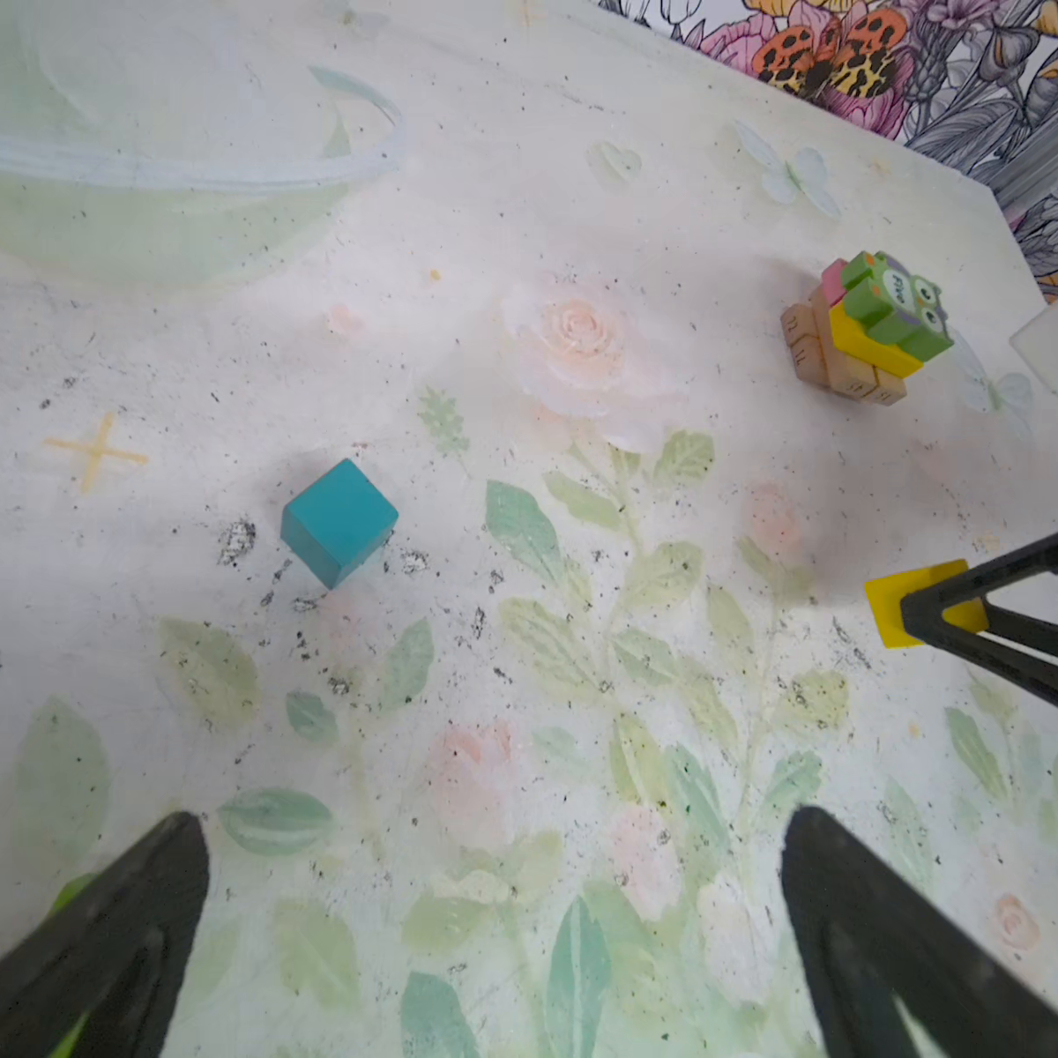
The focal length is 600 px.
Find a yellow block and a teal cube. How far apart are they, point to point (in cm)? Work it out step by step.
Yellow block: at (887, 358), depth ≈ 38.2 cm
Teal cube: at (340, 519), depth ≈ 21.8 cm
Gap across the image ≈ 32.2 cm
Depth gap = 38.2 − 21.8 = 16.4 cm
Total distance = √(gap across the image² + depth gap²) = √(32.2² + 16.4²) = 36.1 cm
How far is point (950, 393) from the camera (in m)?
0.471
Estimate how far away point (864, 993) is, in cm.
8.2
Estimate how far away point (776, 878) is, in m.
0.263
